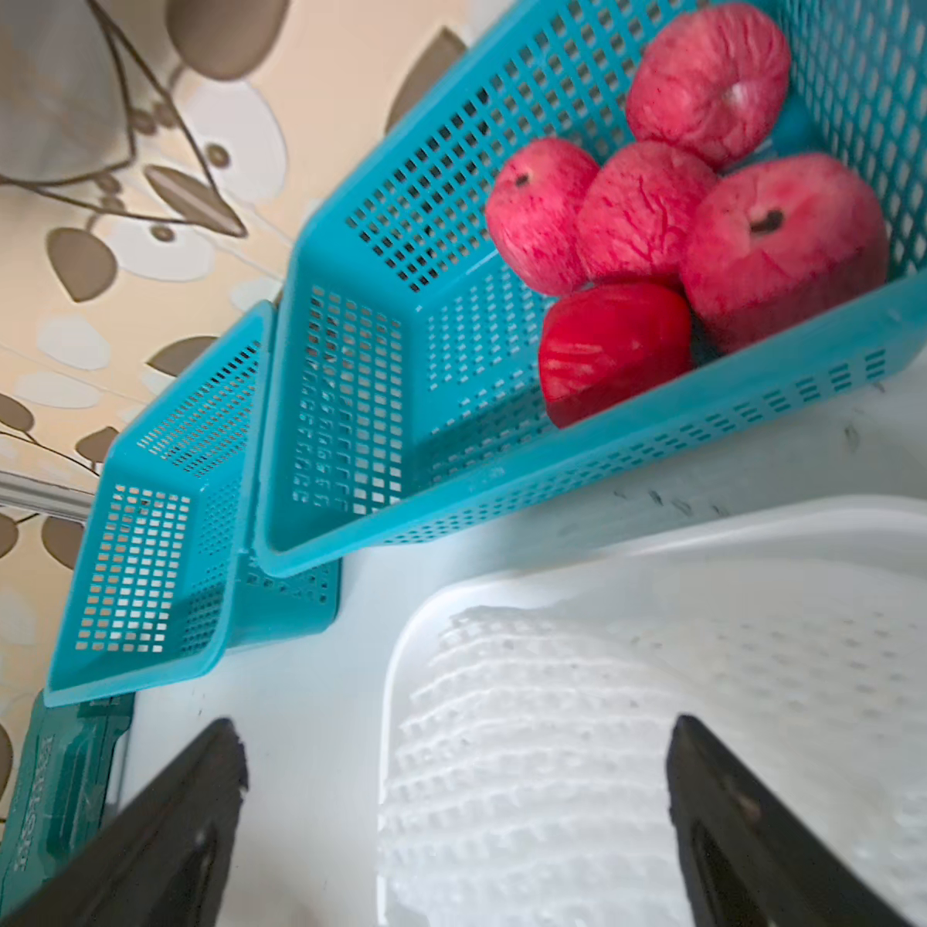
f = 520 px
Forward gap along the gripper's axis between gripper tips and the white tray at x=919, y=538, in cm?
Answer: 6.0
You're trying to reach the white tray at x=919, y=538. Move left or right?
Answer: right
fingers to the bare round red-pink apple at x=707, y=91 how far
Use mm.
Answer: 285
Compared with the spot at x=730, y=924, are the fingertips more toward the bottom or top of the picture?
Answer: top
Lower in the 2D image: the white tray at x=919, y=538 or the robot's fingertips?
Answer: the robot's fingertips
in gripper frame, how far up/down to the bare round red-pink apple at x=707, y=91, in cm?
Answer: up 12.2
